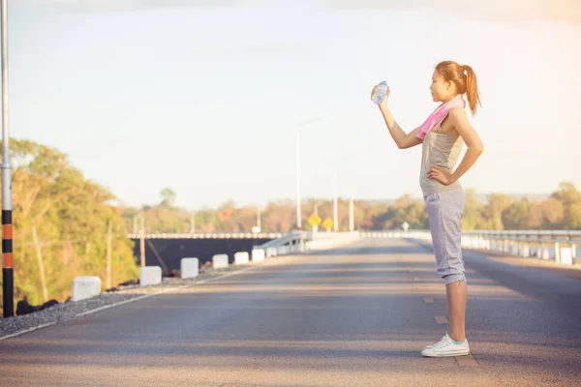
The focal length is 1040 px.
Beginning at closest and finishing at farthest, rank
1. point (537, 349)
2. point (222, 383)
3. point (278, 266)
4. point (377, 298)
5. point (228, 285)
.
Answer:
point (222, 383), point (537, 349), point (377, 298), point (228, 285), point (278, 266)

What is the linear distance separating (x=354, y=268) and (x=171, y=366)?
63.2 feet

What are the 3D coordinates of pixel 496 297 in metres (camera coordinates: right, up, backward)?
(2.97, -1.50, -14.99)

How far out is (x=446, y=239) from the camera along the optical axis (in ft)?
24.5

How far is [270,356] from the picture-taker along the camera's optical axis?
8.51 meters

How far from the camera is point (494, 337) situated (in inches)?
374

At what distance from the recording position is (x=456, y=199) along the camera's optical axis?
746 centimetres

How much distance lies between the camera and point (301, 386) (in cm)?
693

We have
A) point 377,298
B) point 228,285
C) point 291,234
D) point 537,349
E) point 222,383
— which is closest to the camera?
point 222,383

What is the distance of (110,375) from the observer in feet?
25.0

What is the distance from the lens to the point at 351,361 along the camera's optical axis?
807 centimetres

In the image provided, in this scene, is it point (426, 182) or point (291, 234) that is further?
point (291, 234)

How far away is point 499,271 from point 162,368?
17.6 meters

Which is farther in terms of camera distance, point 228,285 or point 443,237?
point 228,285

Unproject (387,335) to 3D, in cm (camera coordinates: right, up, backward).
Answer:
(92, -134, -984)

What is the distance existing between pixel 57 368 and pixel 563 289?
1067 cm

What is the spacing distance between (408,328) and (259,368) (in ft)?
9.67

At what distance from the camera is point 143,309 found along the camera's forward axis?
14445 millimetres

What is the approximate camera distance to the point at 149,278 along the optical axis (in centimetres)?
2220

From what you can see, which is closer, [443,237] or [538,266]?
[443,237]

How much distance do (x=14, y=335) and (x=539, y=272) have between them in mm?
15625

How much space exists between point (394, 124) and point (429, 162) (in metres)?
0.45

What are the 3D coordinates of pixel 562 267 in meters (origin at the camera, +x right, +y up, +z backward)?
(7.09, -1.93, -27.12)
